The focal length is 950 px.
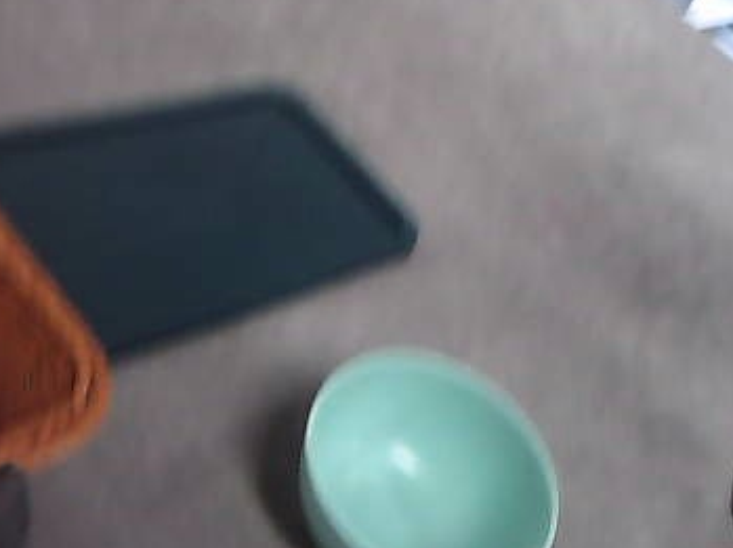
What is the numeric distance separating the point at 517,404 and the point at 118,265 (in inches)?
9.21

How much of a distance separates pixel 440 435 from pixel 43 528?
187 millimetres

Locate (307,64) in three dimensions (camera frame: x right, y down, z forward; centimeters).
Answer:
(-4.3, -15.5, 69.8)

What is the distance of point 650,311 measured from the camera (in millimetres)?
652

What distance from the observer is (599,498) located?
0.521m

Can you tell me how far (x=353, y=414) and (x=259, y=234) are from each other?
5.66 inches

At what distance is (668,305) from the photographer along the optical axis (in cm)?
66.6

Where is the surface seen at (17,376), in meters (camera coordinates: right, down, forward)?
(-0.141, 0.042, 0.390)

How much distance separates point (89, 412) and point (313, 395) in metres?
0.151

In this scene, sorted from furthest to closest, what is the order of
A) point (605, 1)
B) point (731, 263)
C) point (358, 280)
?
1. point (605, 1)
2. point (731, 263)
3. point (358, 280)

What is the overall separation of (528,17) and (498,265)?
365mm

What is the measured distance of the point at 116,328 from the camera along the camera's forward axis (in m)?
0.469

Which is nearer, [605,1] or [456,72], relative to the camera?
[456,72]

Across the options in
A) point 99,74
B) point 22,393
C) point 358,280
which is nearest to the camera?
point 22,393

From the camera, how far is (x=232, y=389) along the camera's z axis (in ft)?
1.561

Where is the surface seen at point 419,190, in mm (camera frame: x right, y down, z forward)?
(36, -57, 645)

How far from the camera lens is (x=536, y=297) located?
615 millimetres

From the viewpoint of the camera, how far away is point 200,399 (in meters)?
0.464

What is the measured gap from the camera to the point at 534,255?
64.5cm

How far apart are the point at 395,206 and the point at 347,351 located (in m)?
0.124

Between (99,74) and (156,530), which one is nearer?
(156,530)

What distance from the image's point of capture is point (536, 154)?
0.734 metres
